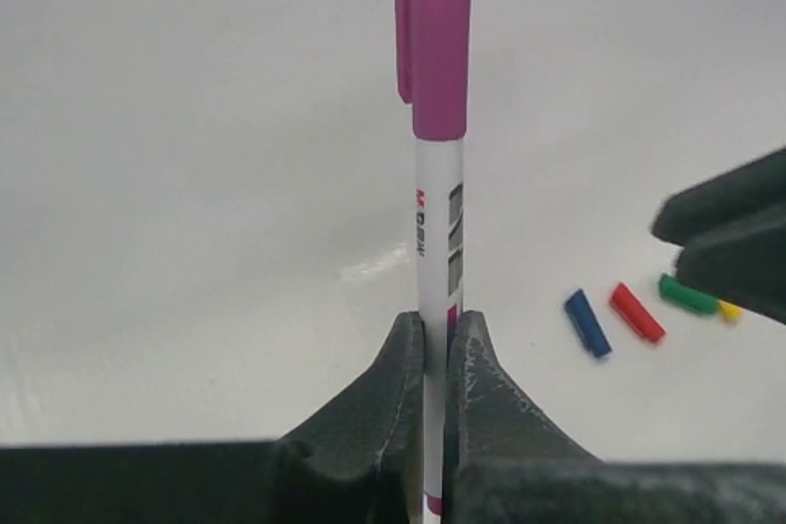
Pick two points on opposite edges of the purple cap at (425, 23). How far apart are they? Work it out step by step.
Physical span ≈ 1.3 cm
Edges: (397, 23), (468, 25)
Apparent span = sqrt((468 - 397)^2 + (25 - 23)^2) = 71 px
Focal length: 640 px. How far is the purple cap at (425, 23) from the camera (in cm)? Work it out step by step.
Distance = focal length * physical span / apparent span = 640 * 1.3 / 71 = 11.7 cm
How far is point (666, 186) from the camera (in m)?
0.46
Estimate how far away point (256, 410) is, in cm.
30.8
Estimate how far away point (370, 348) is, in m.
0.34
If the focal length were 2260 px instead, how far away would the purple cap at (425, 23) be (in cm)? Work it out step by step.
Distance = focal length * physical span / apparent span = 2260 * 1.3 / 71 = 41.4 cm
